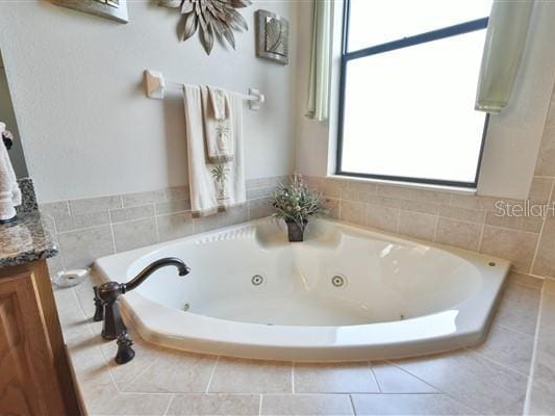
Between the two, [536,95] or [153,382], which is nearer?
[153,382]

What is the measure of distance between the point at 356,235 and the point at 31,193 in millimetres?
1693

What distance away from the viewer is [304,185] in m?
2.07

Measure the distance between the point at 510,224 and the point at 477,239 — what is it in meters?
0.16

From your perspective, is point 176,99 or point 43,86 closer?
point 43,86

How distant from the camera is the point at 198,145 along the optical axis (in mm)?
1512

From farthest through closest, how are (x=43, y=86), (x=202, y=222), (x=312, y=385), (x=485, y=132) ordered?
1. (x=202, y=222)
2. (x=485, y=132)
3. (x=43, y=86)
4. (x=312, y=385)

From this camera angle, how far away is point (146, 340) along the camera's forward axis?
2.74ft

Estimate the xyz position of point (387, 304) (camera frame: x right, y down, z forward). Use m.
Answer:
(0.67, 0.58, 1.56)

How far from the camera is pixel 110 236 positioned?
4.49ft

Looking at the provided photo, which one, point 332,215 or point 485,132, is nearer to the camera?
point 485,132

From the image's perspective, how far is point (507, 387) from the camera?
663 mm

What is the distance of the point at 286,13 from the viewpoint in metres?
1.86

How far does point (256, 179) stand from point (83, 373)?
56.9 inches

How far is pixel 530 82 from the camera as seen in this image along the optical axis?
1.14 m

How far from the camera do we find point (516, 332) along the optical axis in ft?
2.84

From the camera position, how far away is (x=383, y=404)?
0.62 meters

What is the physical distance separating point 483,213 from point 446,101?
0.66 m

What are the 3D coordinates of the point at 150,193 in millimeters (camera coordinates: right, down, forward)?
(-711, -78, 1464)

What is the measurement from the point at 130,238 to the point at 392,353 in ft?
4.44

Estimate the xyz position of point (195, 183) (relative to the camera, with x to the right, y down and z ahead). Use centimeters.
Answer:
(-48, -14, 154)

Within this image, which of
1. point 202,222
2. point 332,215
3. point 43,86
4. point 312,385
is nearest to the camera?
point 312,385

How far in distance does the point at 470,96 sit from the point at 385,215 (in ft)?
2.62
